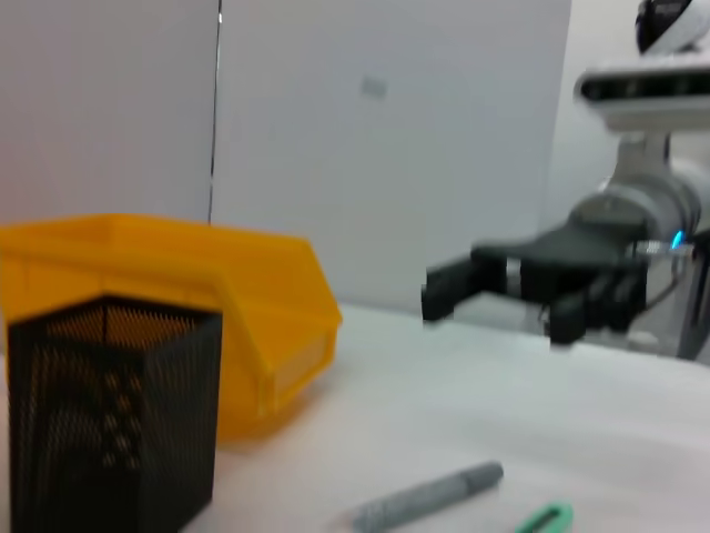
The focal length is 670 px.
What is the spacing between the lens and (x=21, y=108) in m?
0.553

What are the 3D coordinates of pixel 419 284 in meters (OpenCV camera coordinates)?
(0.087, 0.019, 0.807)

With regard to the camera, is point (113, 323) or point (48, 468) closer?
point (48, 468)

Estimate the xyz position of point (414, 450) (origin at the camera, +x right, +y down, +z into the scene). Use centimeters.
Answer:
(4.5, 12.2, 45.8)

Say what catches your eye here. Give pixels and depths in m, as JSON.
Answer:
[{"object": "pale stick", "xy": [433, 498], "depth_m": 0.382}]

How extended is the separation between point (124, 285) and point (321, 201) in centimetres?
41.1

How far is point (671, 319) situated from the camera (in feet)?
7.040

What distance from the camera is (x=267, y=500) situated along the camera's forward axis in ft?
1.252

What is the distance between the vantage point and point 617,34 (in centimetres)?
228.1

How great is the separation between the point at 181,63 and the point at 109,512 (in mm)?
569

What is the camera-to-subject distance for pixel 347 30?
2.533ft

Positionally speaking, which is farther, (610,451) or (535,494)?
(610,451)

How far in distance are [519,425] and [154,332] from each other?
29.1 cm

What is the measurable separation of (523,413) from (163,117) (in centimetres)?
48.4

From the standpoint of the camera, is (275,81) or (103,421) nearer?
(103,421)

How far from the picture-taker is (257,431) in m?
0.466

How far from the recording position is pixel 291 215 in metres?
0.834

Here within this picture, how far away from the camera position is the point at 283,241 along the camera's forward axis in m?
0.533
